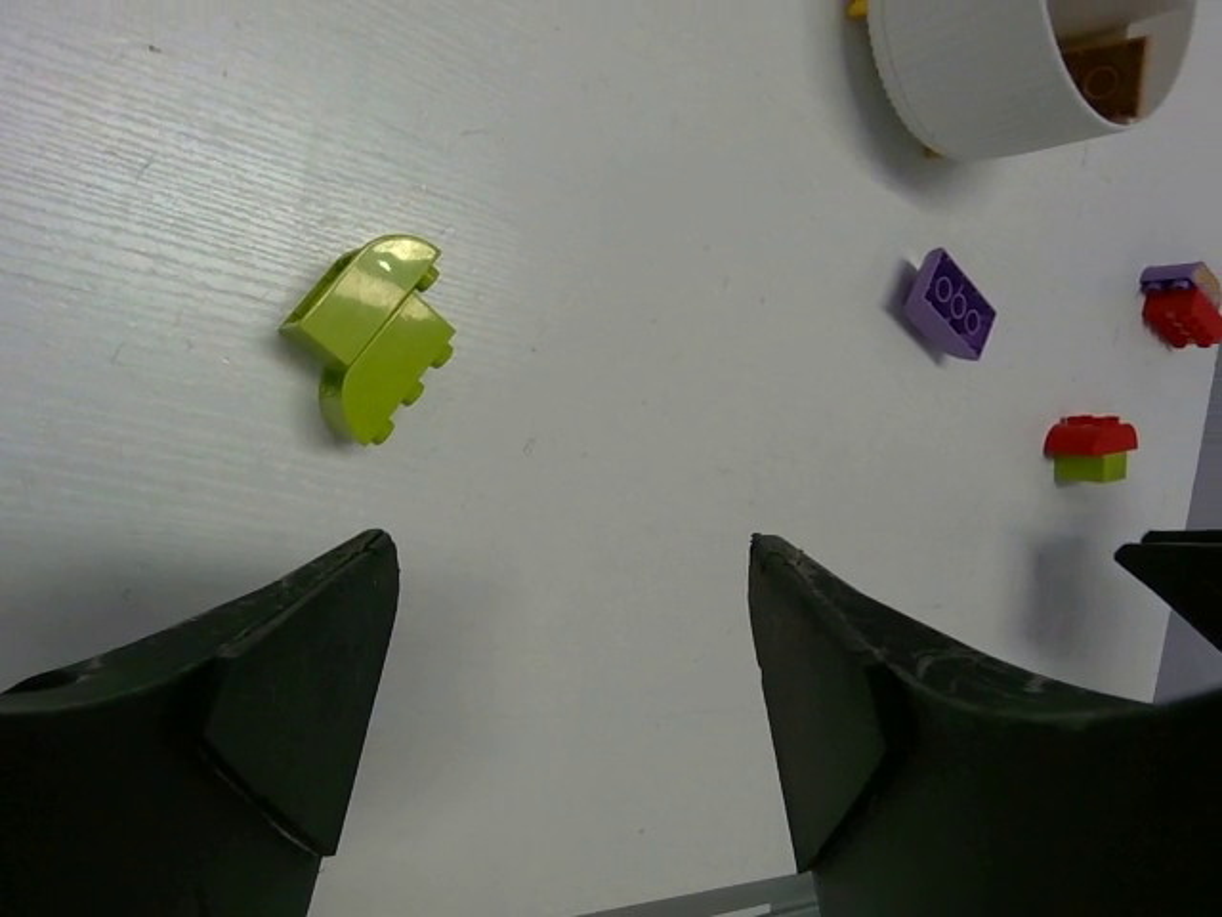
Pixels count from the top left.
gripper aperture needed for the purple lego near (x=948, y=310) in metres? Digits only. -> 0.038
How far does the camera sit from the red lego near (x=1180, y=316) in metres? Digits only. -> 0.548
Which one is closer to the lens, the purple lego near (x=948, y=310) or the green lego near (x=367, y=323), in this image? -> green lego
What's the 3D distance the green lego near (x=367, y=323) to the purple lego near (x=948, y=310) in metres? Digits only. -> 0.312
